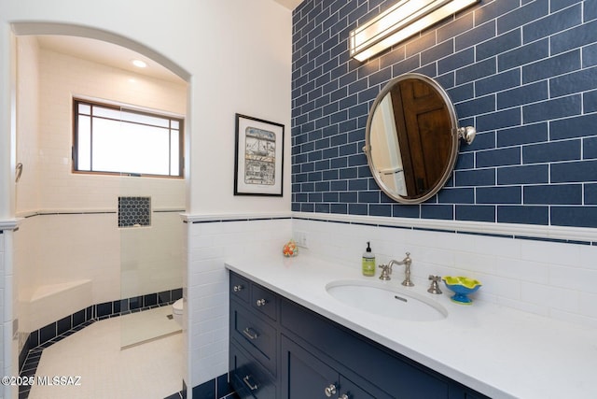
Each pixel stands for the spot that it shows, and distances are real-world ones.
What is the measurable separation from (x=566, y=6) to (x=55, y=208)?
381cm

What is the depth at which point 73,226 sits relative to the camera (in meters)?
2.64

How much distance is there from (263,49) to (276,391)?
227cm

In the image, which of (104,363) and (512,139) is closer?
(512,139)

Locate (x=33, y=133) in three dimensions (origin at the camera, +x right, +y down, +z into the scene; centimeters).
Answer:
(-230, -57, 225)

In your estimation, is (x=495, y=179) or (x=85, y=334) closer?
(x=495, y=179)

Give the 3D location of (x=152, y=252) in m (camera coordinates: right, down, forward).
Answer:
(-1.53, 0.56, 2.73)

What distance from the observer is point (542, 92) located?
3.20ft

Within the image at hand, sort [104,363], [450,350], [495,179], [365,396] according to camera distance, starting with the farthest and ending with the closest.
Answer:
[104,363]
[495,179]
[365,396]
[450,350]

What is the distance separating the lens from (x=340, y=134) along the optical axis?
1.79 metres

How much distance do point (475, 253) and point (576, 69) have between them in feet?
2.48

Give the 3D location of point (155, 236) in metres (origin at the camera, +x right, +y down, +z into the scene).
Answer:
(-1.51, 0.39, 2.73)

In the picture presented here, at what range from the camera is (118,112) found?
293cm

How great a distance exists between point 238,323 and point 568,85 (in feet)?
6.45

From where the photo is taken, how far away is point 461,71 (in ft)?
3.94

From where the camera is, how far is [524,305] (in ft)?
3.28

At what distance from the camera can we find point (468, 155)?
1168 millimetres

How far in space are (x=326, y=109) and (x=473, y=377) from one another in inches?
66.2

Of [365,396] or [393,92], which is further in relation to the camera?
[393,92]

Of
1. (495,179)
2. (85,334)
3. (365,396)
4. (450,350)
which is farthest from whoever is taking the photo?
(85,334)

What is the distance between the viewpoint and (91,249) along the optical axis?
274 centimetres

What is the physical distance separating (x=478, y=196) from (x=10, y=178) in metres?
2.17

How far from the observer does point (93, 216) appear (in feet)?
9.03
